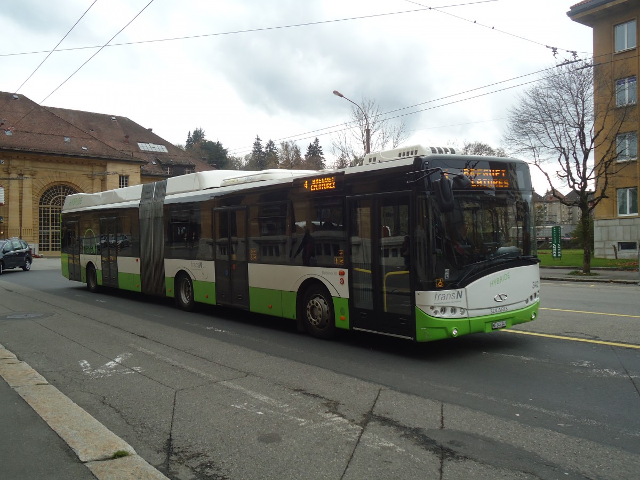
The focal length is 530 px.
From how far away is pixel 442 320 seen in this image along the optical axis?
23.6 ft

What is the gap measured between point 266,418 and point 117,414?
5.28ft

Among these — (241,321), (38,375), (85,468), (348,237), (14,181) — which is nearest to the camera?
(85,468)

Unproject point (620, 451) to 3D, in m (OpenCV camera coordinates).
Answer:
(2.42, 1.71, 4.31)

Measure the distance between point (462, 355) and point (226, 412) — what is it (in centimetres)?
377

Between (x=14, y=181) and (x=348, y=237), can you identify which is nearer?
(x=348, y=237)

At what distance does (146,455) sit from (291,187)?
19.6 ft

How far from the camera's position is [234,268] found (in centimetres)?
1122

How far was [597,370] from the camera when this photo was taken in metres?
6.66

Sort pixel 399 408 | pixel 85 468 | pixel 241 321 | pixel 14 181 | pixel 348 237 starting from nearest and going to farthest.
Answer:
pixel 85 468
pixel 399 408
pixel 348 237
pixel 241 321
pixel 14 181

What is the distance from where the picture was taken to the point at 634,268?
24.8 m

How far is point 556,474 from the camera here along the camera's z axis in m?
3.94

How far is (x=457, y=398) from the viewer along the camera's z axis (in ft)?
19.0

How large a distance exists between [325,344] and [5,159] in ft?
187

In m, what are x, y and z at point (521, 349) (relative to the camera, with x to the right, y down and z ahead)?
(3.01, 1.63, 7.96)

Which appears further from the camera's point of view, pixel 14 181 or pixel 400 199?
pixel 14 181

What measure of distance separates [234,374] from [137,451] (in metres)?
2.51

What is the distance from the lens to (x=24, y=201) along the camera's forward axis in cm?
5631

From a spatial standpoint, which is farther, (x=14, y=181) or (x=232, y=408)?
(x=14, y=181)

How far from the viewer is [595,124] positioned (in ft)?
93.9

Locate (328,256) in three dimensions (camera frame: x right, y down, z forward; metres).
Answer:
(0.15, 0.27, 8.81)

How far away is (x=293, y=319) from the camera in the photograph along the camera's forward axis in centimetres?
984

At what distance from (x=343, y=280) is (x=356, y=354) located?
3.94ft
